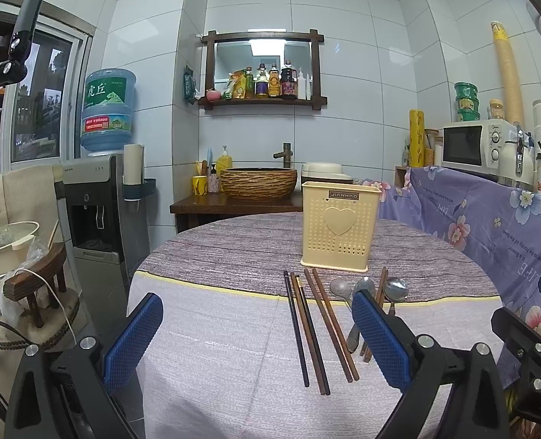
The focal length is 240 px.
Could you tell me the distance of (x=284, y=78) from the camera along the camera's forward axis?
1.185 m

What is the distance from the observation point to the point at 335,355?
0.735ft

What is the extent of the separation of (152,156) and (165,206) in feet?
0.852

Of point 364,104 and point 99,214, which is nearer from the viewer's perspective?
point 99,214

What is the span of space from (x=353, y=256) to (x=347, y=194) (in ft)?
0.383

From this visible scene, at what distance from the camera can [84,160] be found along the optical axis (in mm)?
737

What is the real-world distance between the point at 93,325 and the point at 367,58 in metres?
2.362

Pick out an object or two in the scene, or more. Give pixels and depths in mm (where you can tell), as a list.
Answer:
- stool [39,269]
- round table [225,371]: 201 mm
- cream utensil holder [339,231]: 410 mm
- basin [259,183]: 1015 mm
- water dispenser [97,198]

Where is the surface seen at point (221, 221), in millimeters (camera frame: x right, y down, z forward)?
(-153, 7, 729)

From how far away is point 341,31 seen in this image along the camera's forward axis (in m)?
1.165

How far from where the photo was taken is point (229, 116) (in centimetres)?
134.4

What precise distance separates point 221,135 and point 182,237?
3.204 feet

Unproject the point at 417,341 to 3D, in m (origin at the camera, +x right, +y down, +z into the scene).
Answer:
(0.053, 0.043, 0.064)

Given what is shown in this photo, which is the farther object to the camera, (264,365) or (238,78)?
(238,78)

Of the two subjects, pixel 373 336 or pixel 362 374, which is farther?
pixel 362 374

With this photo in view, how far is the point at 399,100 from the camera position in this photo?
4.207 feet

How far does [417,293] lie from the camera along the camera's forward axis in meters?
0.331

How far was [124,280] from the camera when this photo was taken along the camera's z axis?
872mm
